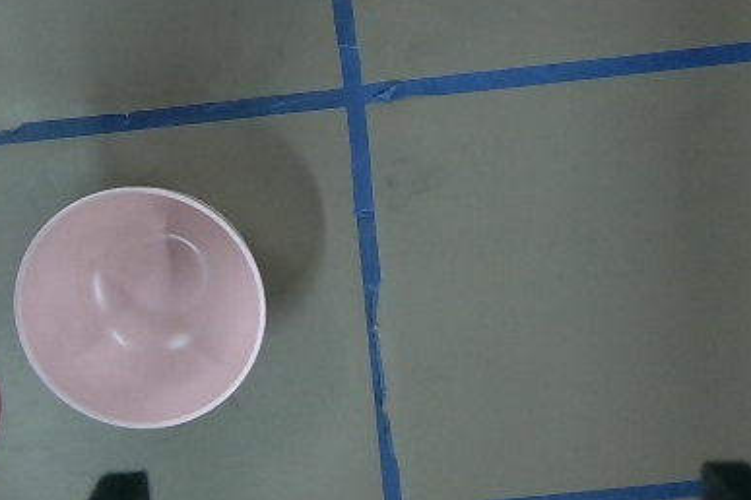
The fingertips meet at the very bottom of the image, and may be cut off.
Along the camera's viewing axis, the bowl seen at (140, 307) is 48.3 centimetres out.
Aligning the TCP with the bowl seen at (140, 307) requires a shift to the left.
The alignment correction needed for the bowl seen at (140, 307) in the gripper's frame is 12.9 centimetres to the left and 5.3 centimetres down.
